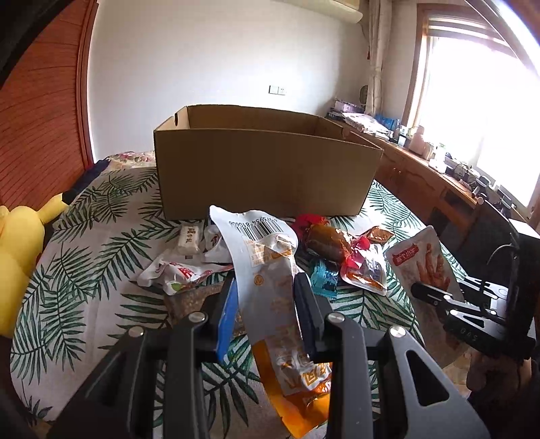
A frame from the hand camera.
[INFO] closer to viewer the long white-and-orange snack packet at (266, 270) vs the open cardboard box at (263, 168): the long white-and-orange snack packet
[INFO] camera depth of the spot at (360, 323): 17.3 cm
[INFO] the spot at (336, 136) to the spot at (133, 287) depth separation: 20.0 cm
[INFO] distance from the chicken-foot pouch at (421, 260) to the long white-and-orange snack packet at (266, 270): 18.9 cm
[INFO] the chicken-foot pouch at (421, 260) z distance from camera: 18.6 cm
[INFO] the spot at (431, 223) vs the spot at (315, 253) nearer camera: the spot at (315, 253)
